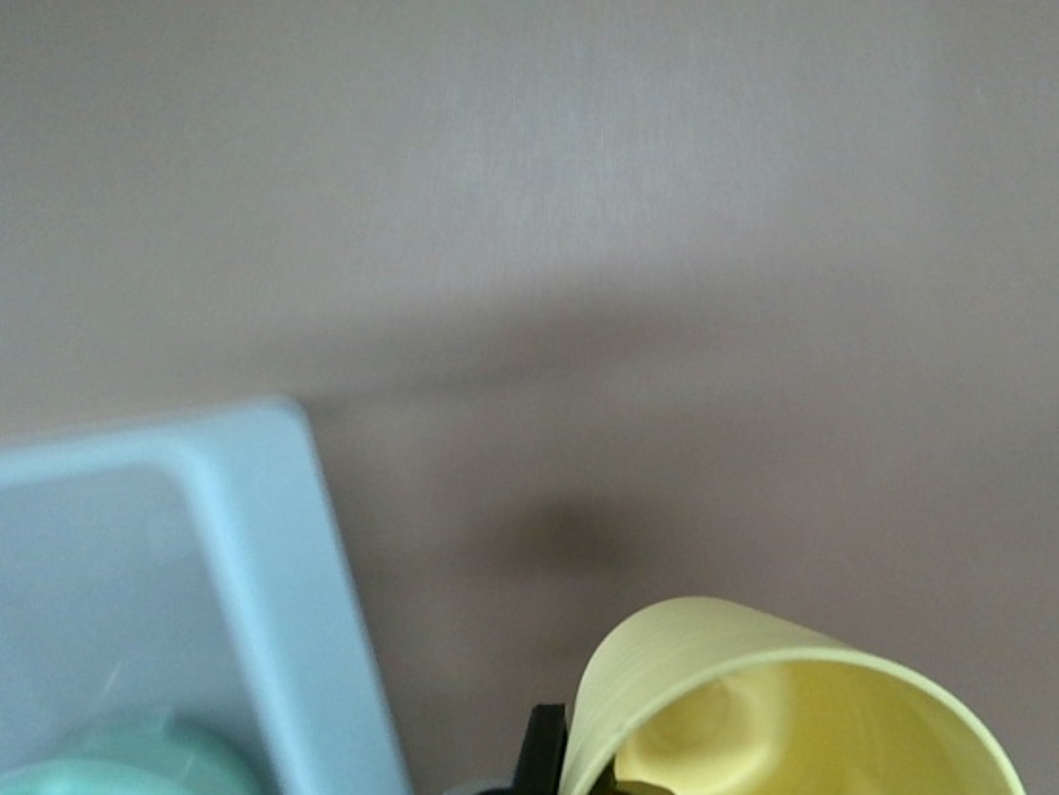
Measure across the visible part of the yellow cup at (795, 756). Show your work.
Actual size ≈ 7.9 cm
Edge pixels: (567, 748), (1009, 765)
Apparent size = √((1009 - 567)² + (765 - 748)²) = 442 px
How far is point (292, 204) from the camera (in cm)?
27.3
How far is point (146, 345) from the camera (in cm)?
28.4
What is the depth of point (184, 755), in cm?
32.0
